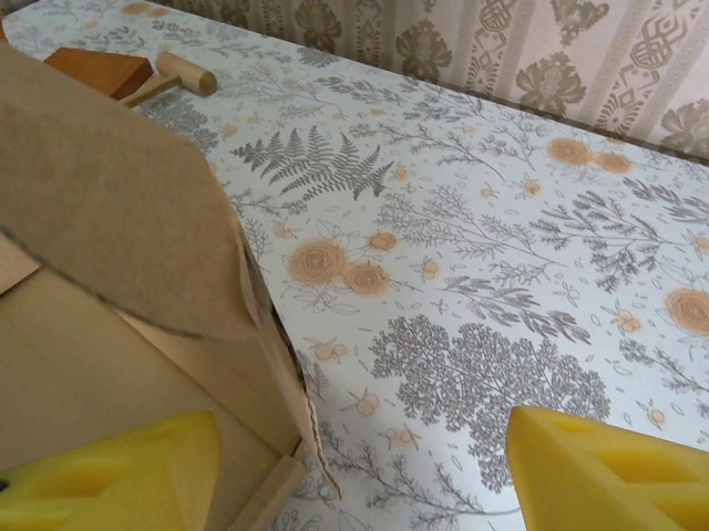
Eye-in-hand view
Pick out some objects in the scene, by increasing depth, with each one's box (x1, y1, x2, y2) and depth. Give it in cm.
orange wooden block: [44, 48, 153, 100]; 47.4 cm
wooden mallet: [120, 52, 217, 107]; 47.4 cm

